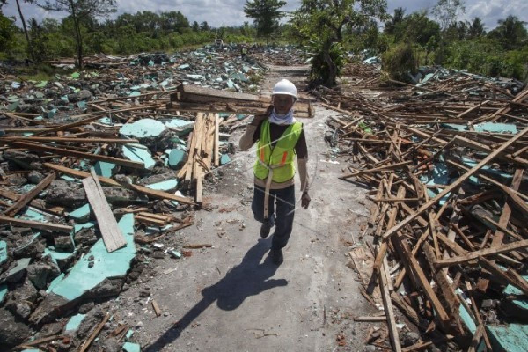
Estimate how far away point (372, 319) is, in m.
2.99
